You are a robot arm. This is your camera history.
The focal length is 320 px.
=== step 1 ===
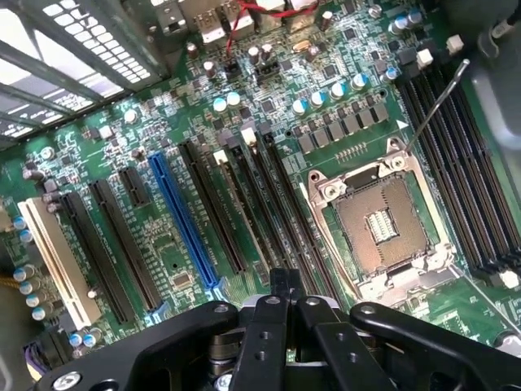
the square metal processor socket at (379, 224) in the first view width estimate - 0.077 m
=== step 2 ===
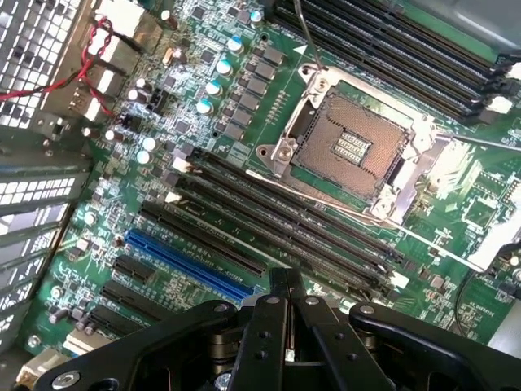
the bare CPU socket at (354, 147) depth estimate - 0.199 m
